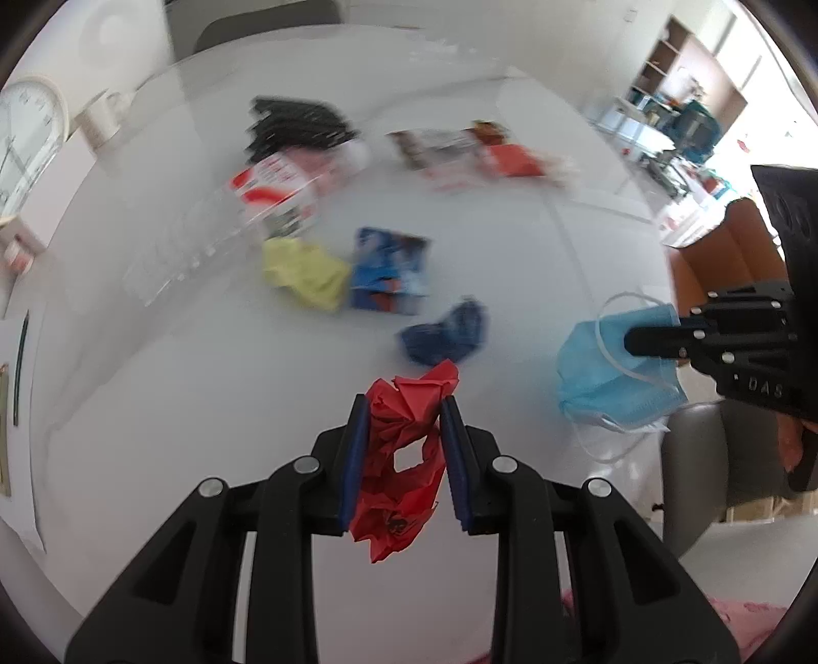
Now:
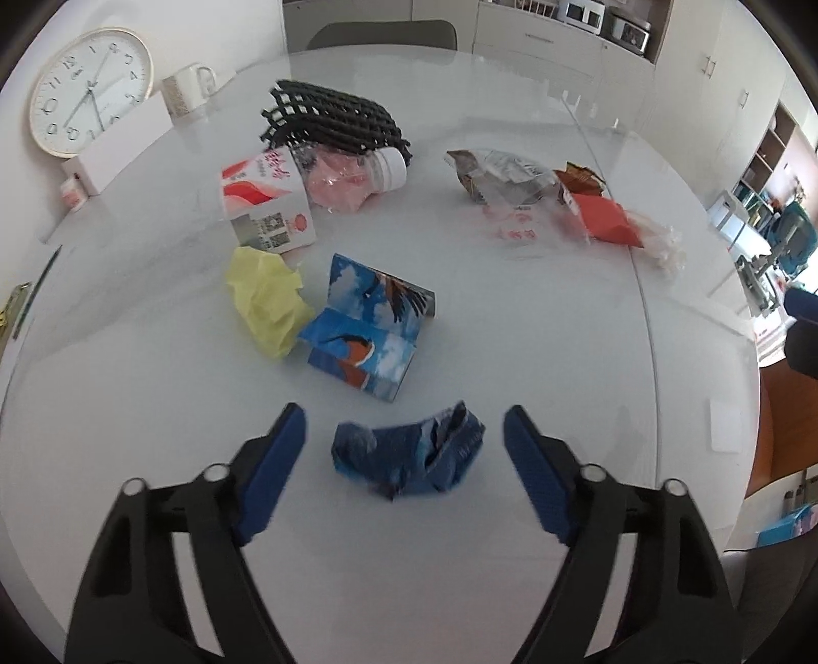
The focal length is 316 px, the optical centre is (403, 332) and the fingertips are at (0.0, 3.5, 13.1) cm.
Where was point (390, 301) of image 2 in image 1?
[404, 249]
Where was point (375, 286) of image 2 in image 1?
[389, 242]
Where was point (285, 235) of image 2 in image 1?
[298, 222]
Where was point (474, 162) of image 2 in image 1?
[411, 139]
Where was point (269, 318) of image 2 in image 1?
[317, 283]
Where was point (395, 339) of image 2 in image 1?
[409, 272]
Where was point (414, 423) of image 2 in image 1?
[434, 322]
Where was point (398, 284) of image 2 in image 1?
[407, 237]
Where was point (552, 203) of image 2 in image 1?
[472, 156]
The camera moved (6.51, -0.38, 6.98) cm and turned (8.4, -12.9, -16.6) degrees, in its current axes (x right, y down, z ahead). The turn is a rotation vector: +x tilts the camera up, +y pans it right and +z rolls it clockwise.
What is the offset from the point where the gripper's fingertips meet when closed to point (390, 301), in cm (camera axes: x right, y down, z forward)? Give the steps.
Match in image 1: (404, 249)
Lens distortion: small
With the camera's turn undone = (404, 249) rotated by (-8.4, 12.9, 16.6) degrees = (492, 309)
Shift in x = 492 - 390 = 102 px
Pixels from centre = 492 - 403 = 89 px
Depth = (focal length * move right - pixels from centre * move ahead) / shift = (316 * 6.51 - 89 * 6.98) / 102 = (2057.16 - 621.22) / 102 = 1435.94 / 102 = 14.1 cm
Right of the camera = (x - centre x) * depth / focal length = (390 - 403) * 14.1 / 316 = -0.6 cm
Down from the camera = (y - centre y) * depth / focal length = (301 - 332) * 14.1 / 316 = -1.4 cm
From the fingertips = (right, down, depth) - fingertips = (-0.6, -1.4, 14.1) - (0.0, 3.5, 13.1) = (-0.6, -4.9, 1.0) cm
Would closing now pinch that exact spot? no
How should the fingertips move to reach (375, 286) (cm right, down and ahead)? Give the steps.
Match in image 1: (389, 242)
Lens distortion: small
With the camera's turn undone = (389, 242) rotated by (-8.4, 12.9, 16.6) degrees = (479, 298)
Shift in x = 479 - 375 = 104 px
Pixels from centre = 479 - 403 = 76 px
Depth = (focal length * move right - pixels from centre * move ahead) / shift = (316 * 6.51 - 76 * 6.98) / 104 = (2057.16 - 530.48) / 104 = 1526.68 / 104 = 14.7 cm
Right of the camera = (x - centre x) * depth / focal length = (375 - 403) * 14.7 / 316 = -1.3 cm
Down from the camera = (y - centre y) * depth / focal length = (286 - 332) * 14.7 / 316 = -2.1 cm
From the fingertips = (right, down, depth) - fingertips = (-1.3, -2.1, 14.7) - (0.0, 3.5, 13.1) = (-1.3, -5.6, 1.6) cm
Would closing now pinch that exact spot? no
